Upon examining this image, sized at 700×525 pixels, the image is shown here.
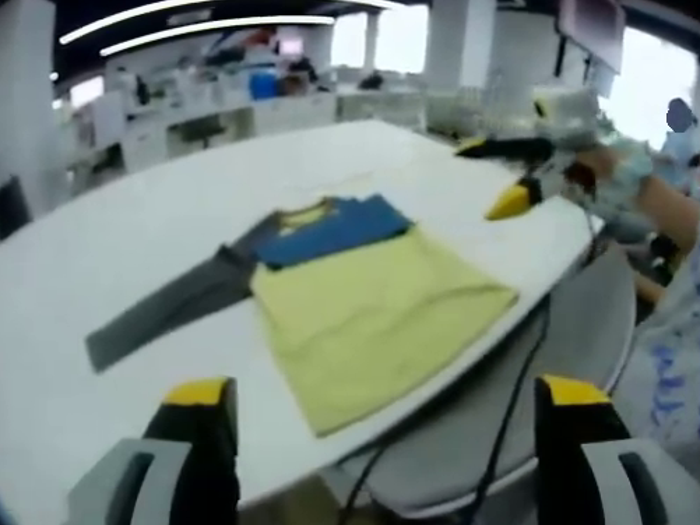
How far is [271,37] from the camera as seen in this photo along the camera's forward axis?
4613 mm

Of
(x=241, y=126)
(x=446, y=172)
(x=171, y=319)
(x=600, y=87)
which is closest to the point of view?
(x=171, y=319)

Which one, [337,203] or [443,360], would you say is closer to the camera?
[443,360]

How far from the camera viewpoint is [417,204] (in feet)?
2.19

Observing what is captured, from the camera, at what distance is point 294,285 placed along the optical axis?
449 millimetres

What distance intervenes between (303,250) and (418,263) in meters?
0.20

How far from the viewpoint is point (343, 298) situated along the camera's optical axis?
429mm

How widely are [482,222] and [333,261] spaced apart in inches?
13.83

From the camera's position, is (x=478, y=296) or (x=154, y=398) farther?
(x=478, y=296)

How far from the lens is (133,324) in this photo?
1.216 feet

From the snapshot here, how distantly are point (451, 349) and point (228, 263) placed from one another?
387 mm

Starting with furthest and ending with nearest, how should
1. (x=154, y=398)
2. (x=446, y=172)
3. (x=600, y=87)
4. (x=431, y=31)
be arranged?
(x=431, y=31), (x=600, y=87), (x=446, y=172), (x=154, y=398)

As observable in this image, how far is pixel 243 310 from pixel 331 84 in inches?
108.14

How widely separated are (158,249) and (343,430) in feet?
1.66

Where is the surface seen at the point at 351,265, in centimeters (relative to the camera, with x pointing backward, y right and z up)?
(-48.8, 0.2, -0.6)

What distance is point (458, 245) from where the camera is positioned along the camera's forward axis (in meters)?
0.54

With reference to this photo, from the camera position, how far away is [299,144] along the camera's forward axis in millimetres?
1039

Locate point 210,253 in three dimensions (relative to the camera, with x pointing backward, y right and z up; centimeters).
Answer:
(-51.6, -26.4, 1.6)

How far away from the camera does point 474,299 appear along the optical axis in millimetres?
424

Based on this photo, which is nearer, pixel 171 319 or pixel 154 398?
pixel 154 398

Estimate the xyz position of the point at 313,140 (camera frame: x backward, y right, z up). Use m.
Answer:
(-1.081, -0.149, 0.471)

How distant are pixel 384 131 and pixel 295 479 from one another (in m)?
1.27

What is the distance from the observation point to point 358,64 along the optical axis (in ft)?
16.87
